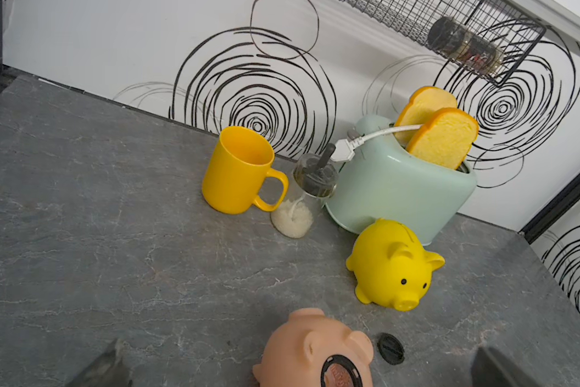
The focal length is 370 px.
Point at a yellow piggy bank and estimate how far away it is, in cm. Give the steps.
Location: (391, 265)
Opposite edges: (368, 303), (412, 232)
Size in the image = √((412 − 368)² + (303 − 232)²) = 84 px
Actual size ≈ 11.1 cm
Depth = focal length × actual size / size in the image = 370 × 11.1 / 84 = 48.9 cm
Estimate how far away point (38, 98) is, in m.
0.55
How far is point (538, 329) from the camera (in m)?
0.67
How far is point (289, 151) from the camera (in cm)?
76.7
